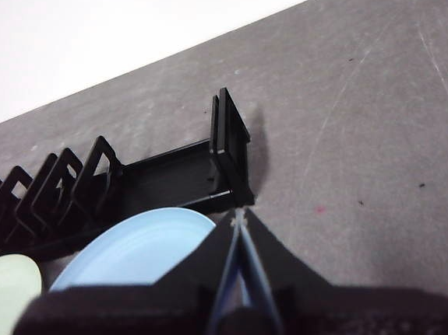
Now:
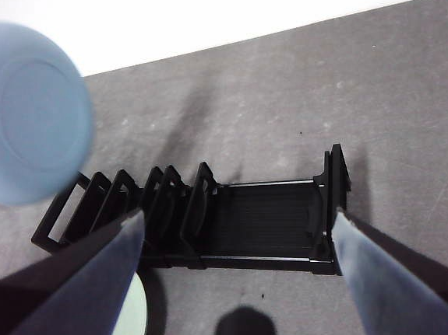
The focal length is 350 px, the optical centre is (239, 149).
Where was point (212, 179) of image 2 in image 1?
[114, 158]
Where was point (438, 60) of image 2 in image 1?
[315, 37]
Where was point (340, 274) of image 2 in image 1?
[242, 205]
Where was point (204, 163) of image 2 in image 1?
[101, 137]
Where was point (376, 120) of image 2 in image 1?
[269, 87]
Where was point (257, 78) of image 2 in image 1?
[165, 84]
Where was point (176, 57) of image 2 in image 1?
[90, 87]
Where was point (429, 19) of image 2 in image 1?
[306, 14]
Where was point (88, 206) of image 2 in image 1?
out of view
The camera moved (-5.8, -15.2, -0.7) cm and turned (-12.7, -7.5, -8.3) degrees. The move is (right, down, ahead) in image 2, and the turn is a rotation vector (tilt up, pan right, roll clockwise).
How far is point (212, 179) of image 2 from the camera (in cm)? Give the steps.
Match in image 1: (114, 158)
Lens distortion: small
Without the rotation = (114, 158) rotated by (12.7, 7.5, 8.3) degrees = (167, 66)
Parallax in y = 66 − 179 = -113 px
Pixels from centre = 66 − 149 = -83 px
Depth = (focal length × move down − pixels from centre × move ahead) ÷ parallax = (350 × (-15.2) − (-83) × (-0.7)) ÷ (-113) = (-5320 − 58.1) ÷ (-113) = -5378.1 ÷ (-113) = 47.6 cm
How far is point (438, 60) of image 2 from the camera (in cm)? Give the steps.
Match in image 1: (315, 37)
Lens distortion: small
Without the rotation = (315, 37) rotated by (12.7, 7.5, 8.3) degrees = (400, -46)
Parallax in y = -46 − 60 = -106 px
Pixels from centre = -46 − 149 = -195 px
Depth = (focal length × move down − pixels from centre × move ahead) ÷ parallax = (350 × (-15.2) − (-195) × (-0.7)) ÷ (-106) = (-5320 − 136.5) ÷ (-106) = -5456.5 ÷ (-106) = 51.5 cm
